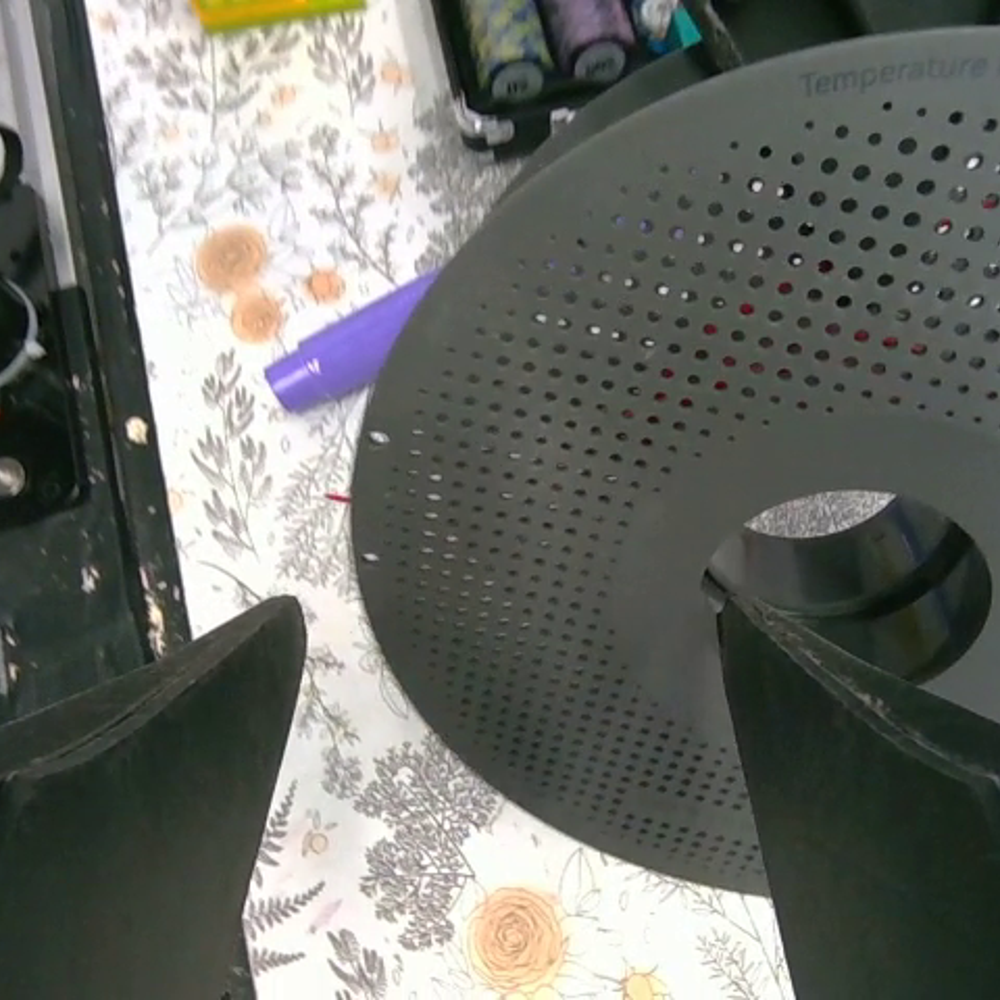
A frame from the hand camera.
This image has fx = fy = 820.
(1) How much does the wrist need to advance for the fingertips to be even with the spool at pixel x=505, y=30?
Solution: 0.361 meters
(2) If the jaws kept going straight ahead, would they pass within 0.02 meters of the spool at pixel x=505, y=30? Yes or no?
Solution: no
